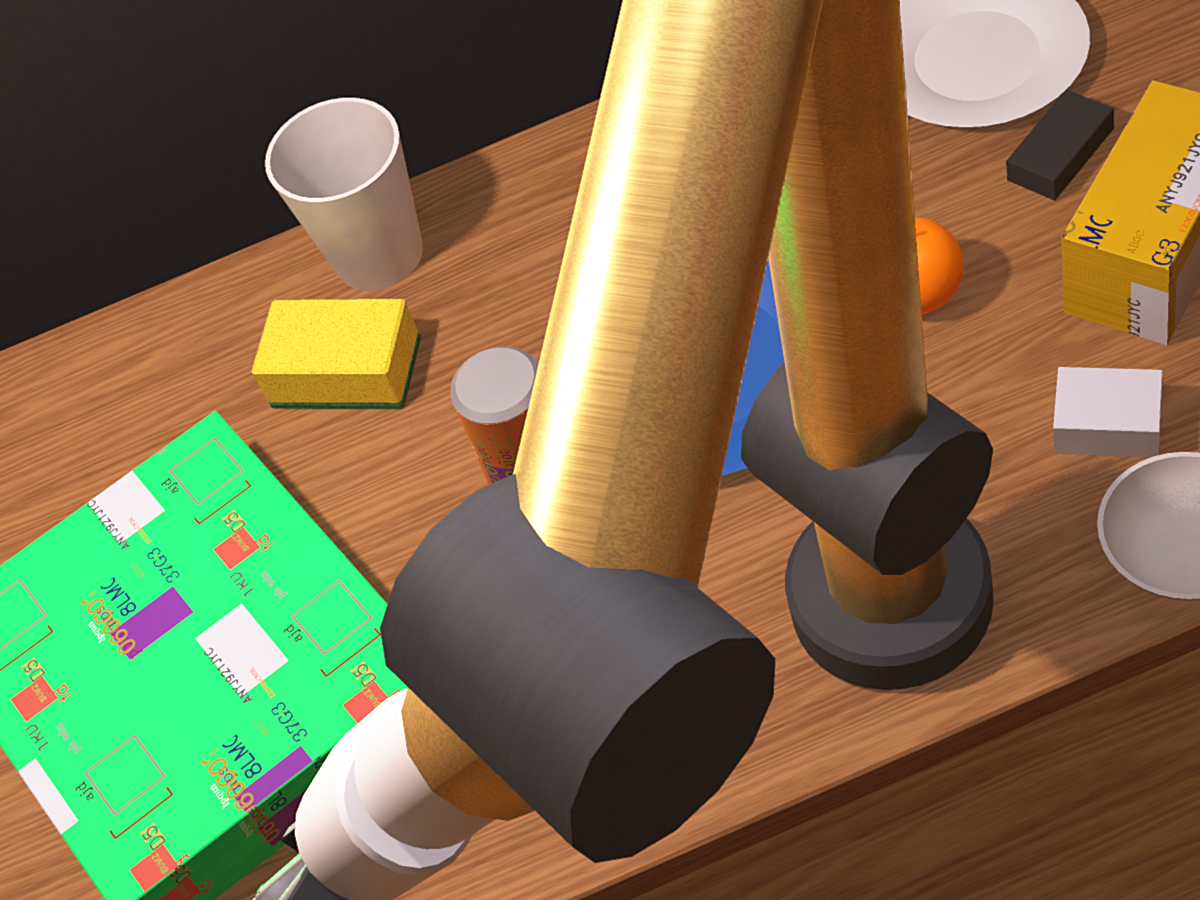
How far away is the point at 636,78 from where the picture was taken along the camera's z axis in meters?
0.690

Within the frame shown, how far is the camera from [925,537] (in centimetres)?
106.9

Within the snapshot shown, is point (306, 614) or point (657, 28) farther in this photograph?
point (306, 614)

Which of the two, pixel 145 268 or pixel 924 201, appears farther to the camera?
pixel 145 268

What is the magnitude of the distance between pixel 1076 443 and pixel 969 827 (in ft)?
2.400

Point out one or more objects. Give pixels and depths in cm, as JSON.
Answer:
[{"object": "box", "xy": [1060, 144], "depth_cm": 134.1}, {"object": "block", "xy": [1108, 412], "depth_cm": 121.3}]

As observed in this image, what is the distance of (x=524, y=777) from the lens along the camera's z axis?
25.35 inches

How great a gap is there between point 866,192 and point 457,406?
1.180 ft

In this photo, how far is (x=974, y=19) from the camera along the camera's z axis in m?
1.440

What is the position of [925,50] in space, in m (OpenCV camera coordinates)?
(0.220, -0.270, 1.433)

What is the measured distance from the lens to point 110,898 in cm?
113.7

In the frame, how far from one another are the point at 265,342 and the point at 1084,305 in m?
0.512

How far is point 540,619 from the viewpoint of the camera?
0.640 m

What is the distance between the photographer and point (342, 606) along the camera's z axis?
3.984ft

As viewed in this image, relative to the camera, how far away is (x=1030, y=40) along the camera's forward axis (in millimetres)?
1419

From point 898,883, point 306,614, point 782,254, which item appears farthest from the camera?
point 898,883

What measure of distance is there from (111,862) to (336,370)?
34.2 cm

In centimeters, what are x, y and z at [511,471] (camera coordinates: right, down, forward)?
(-5.0, 1.2, 120.4)
